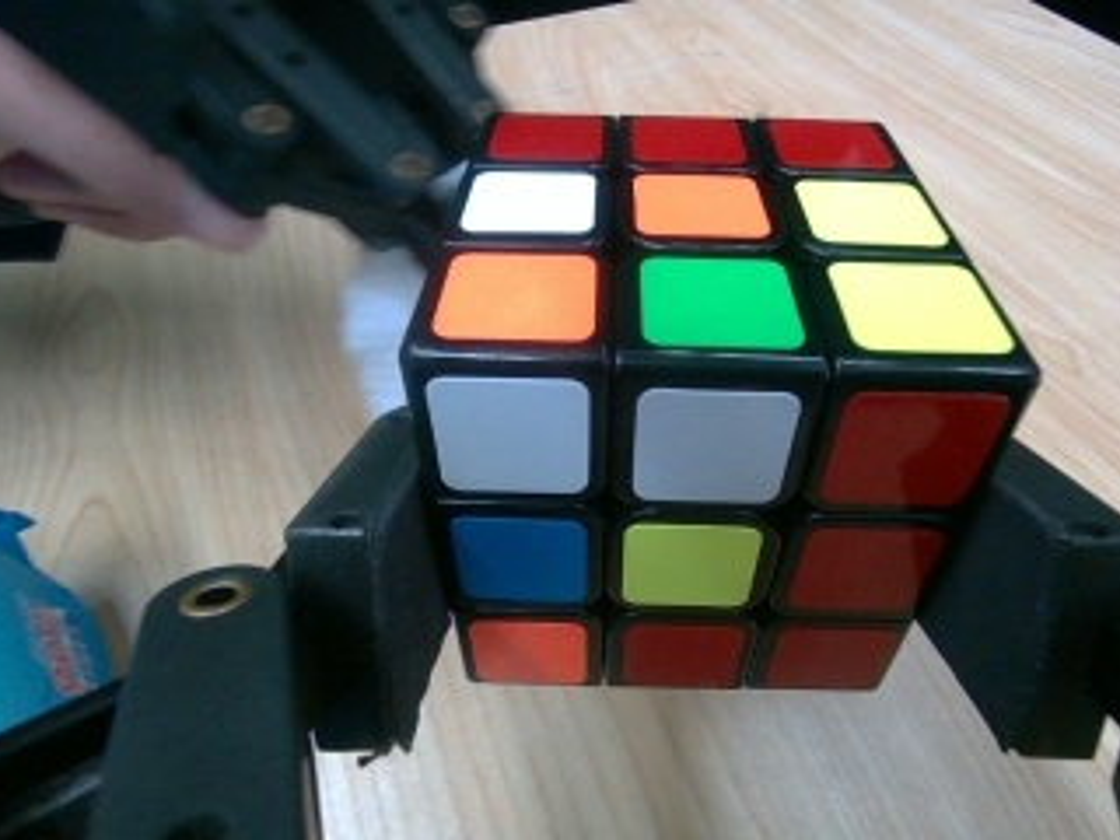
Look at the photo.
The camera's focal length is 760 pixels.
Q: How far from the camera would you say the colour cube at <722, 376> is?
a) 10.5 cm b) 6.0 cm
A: b) 6.0 cm
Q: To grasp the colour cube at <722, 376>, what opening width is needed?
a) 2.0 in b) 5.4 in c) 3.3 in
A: a) 2.0 in
